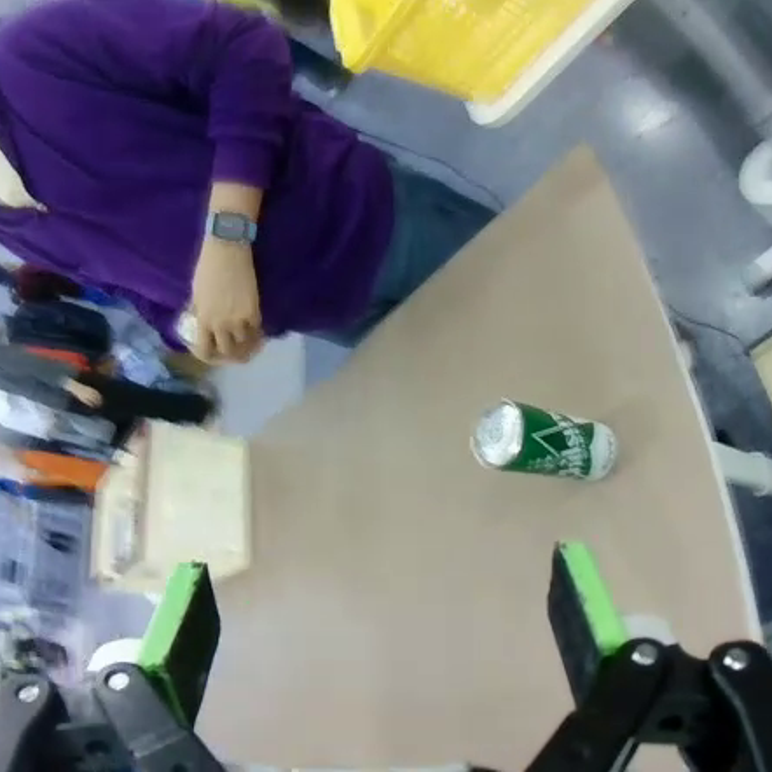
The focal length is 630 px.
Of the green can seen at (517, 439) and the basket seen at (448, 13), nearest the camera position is the green can.
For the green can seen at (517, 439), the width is 4.8 cm.
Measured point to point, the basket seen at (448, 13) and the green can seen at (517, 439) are 44.7 cm apart.
